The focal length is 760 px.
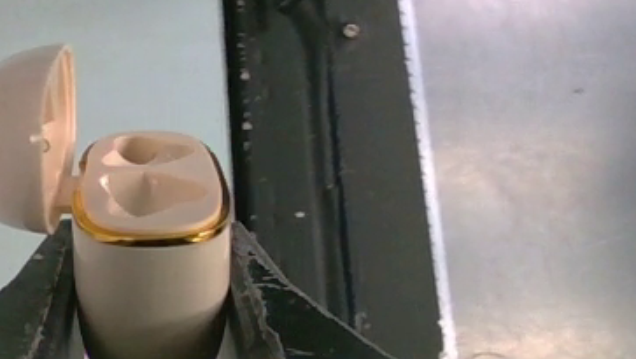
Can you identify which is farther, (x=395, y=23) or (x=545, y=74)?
(x=545, y=74)

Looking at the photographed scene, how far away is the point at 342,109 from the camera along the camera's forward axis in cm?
48.4

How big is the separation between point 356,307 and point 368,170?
0.084 meters

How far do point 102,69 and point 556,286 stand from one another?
0.322 m

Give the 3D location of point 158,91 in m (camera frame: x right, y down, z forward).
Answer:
(-0.094, -0.051, 0.434)

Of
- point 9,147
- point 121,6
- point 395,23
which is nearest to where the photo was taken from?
point 9,147

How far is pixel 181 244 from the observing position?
9.5cm

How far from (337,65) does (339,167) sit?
6.7 cm

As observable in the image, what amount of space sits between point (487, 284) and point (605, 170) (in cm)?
13.7

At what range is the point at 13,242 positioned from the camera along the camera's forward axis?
1.231 feet

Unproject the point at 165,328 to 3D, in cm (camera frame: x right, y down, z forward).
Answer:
(-2.0, 2.0, 9.9)

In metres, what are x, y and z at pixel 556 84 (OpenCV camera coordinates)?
(0.164, -0.068, 0.574)

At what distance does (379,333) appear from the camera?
45.8 centimetres

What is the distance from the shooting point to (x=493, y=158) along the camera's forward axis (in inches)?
20.90

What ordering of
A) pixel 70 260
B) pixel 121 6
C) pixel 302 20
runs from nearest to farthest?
pixel 70 260 < pixel 121 6 < pixel 302 20

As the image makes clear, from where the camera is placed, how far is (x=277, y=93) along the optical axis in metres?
0.467

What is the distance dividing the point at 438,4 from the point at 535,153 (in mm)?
121

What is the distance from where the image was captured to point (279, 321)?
0.097 metres

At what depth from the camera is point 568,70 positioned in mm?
582

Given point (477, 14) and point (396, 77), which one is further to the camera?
point (477, 14)

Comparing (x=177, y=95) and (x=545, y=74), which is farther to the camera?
(x=545, y=74)

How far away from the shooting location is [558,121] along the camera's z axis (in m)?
0.565

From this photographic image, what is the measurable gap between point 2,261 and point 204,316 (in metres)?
0.308
